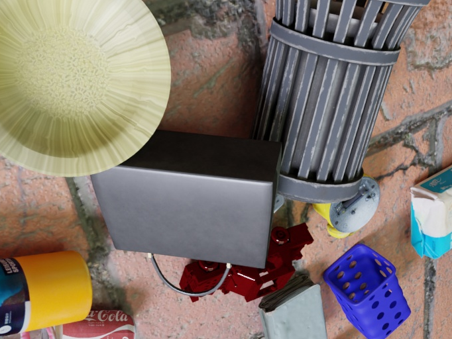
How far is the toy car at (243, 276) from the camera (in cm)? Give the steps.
Edge pixels: (180, 288), (310, 234)
Actual size ~ 17.5 cm
Size in pixels = sqrt((310 - 180)**2 + (288 - 234)**2) = 141 px
Focal length ~ 610 px
Depth = focal length * actual size / size in pixels = 610 * 17.5 / 141 = 75.7 cm
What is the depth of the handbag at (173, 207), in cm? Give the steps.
Edge pixels: (90, 177), (275, 197)
Actual size ~ 19.7 cm
Size in pixels = sqrt((275 - 90)**2 + (197 - 177)**2) = 186 px
Depth = focal length * actual size / size in pixels = 610 * 19.7 / 186 = 64.6 cm
